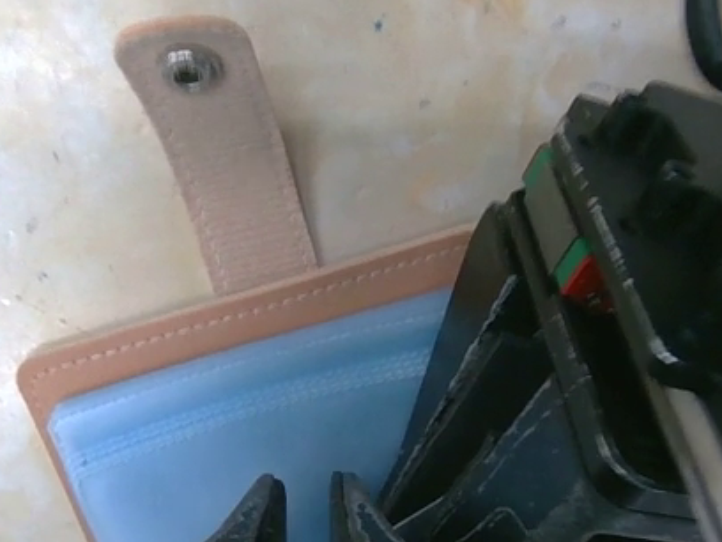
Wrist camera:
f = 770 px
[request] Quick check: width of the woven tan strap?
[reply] 20 mm, roughly.
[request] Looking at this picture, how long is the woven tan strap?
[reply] Maybe 50 mm.
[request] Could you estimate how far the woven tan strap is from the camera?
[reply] Its depth is about 144 mm.
